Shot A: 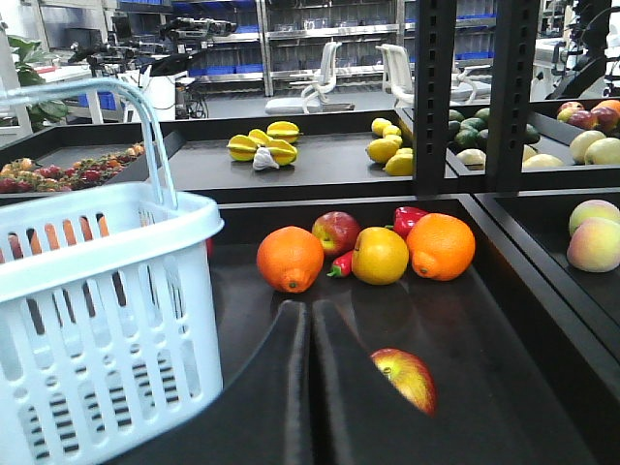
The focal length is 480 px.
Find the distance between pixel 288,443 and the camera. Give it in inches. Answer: 2.5
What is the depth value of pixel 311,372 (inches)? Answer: 4.0
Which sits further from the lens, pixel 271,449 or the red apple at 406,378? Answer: red apple at 406,378
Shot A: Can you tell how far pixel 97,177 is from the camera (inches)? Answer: 46.7
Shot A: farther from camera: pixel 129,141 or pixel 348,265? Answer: pixel 129,141
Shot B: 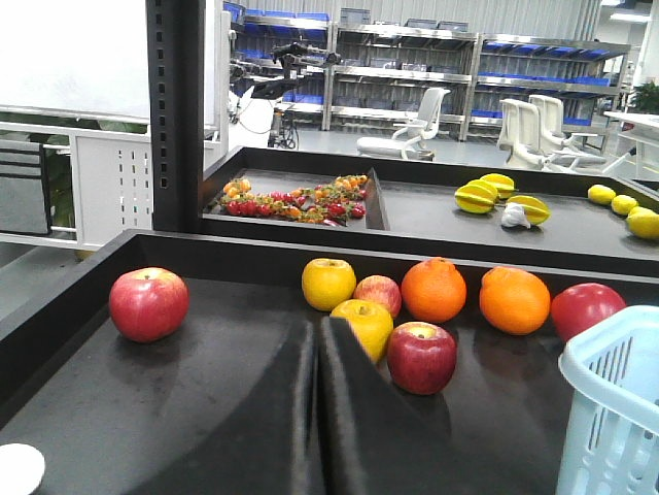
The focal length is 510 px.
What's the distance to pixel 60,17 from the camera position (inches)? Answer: 55.6
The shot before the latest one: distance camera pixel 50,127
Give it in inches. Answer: 61.1
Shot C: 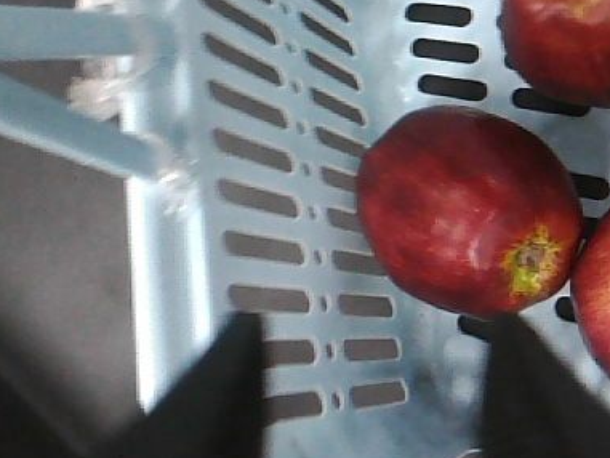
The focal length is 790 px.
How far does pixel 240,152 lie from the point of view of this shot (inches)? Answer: 10.2
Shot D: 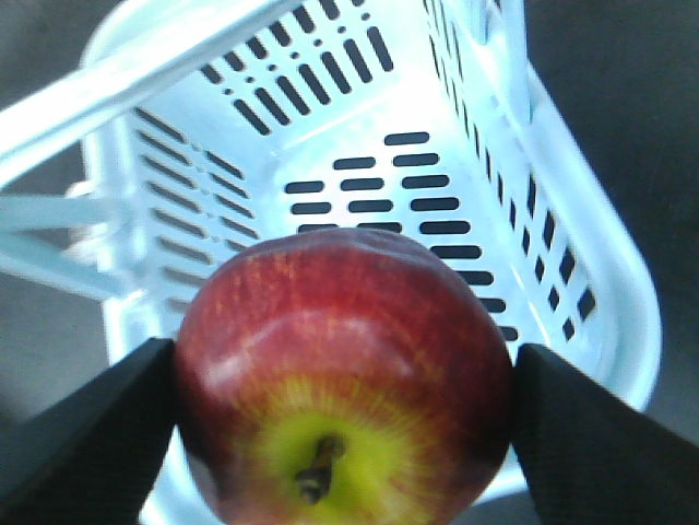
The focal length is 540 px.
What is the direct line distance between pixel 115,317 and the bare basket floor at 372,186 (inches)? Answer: 7.8
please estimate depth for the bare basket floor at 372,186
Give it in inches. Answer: 14.8
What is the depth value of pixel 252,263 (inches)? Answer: 4.5
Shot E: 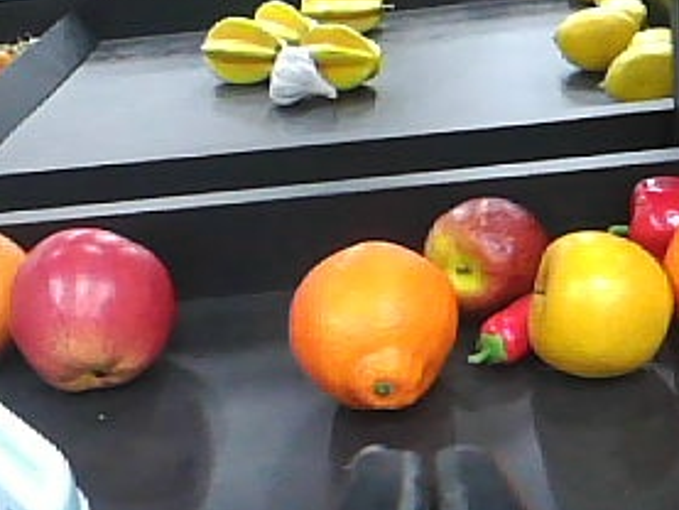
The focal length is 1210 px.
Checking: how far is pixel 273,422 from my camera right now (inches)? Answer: 27.1
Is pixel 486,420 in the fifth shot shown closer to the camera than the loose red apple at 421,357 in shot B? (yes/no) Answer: No
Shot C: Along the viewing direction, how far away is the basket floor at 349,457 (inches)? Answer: 10.0
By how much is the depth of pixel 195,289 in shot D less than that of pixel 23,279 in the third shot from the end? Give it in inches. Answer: 6.8
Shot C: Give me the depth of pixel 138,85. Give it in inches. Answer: 8.9
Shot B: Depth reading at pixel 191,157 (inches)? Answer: 33.1
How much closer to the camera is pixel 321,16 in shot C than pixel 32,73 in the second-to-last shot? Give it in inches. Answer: 9.0
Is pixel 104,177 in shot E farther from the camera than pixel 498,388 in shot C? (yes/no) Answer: Yes
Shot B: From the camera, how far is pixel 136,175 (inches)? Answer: 59.3
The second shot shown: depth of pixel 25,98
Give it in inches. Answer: 58.4
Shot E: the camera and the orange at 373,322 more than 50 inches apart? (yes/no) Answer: No
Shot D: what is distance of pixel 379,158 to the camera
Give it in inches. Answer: 15.0
